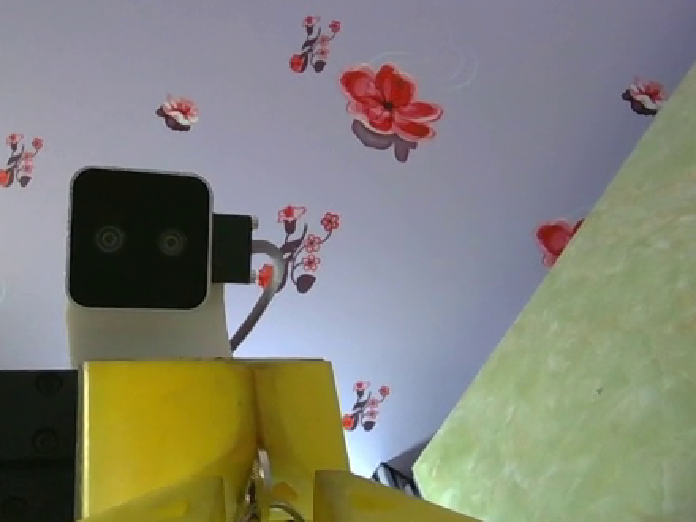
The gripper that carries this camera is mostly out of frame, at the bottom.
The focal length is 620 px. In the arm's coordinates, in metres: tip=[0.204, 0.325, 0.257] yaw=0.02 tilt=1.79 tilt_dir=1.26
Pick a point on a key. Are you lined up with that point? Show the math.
Key: pixel (257, 484)
Going straight down, the gripper lands at: (269, 501)
Error right in the picture ~ 0.001 m
Error up in the picture ~ 0.002 m
Picture right, in the arm's axes = (cos(yaw), sin(yaw)) = (cos(0.02), sin(0.02)) = (1.000, 0.020)
Picture up, in the arm's axes = (-sin(yaw), cos(yaw)) = (-0.020, 1.000)
Move = error right * picture right + error up * picture up = 0.001 * (1.000, 0.020) + 0.002 * (-0.020, 1.000) = (0.001, 0.002) m
New position = tip + move = (0.204, 0.325) + (0.001, 0.002) = (0.205, 0.327) m
Distance to move = sqrt(0.001**2 + 0.002**2) = 0.002 m
Lined up (within 0.02 m)? 0.002 < 0.02, so yes
